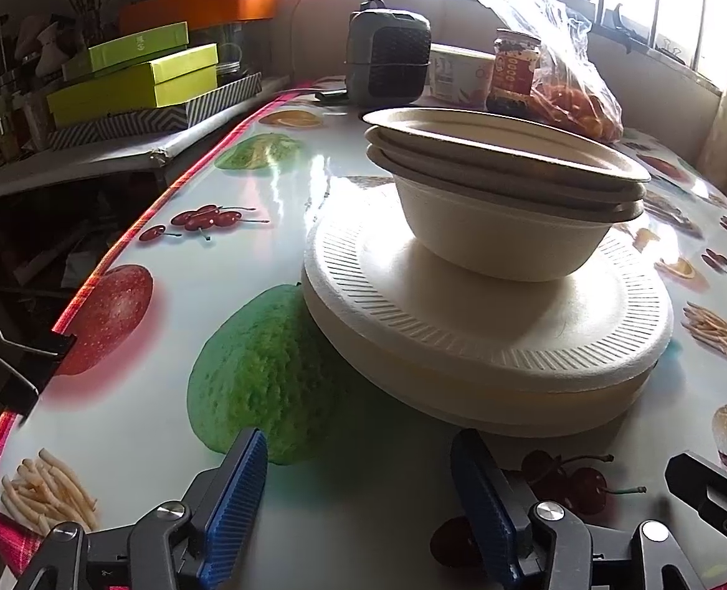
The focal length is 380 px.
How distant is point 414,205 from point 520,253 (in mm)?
46

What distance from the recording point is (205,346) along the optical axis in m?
0.155

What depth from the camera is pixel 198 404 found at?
0.133m

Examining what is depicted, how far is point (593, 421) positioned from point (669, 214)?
337 millimetres

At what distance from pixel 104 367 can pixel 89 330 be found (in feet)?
0.107

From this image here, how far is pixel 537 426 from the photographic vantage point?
10.9 cm

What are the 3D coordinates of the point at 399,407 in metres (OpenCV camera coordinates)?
(0.013, 0.041, 0.136)

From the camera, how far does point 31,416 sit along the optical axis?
0.120 metres

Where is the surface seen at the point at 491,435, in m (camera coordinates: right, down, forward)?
(0.047, 0.050, 0.126)

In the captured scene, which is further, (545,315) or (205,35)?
(205,35)

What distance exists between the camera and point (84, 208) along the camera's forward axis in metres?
0.720

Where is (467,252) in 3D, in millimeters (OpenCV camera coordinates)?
(42, -17, 150)

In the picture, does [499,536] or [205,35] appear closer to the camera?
[499,536]

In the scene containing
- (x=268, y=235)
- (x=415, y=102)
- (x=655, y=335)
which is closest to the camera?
(x=655, y=335)

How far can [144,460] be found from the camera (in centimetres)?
11.3

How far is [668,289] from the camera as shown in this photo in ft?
0.660

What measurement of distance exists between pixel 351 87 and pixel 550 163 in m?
0.402

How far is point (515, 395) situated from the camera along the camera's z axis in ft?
0.342

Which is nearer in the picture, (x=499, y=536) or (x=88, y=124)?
(x=499, y=536)

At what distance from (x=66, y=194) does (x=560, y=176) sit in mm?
978

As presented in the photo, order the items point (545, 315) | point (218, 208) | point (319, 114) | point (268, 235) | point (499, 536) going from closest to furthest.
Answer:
point (499, 536), point (545, 315), point (268, 235), point (218, 208), point (319, 114)

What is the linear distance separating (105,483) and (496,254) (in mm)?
172

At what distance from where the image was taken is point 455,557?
3.66 inches
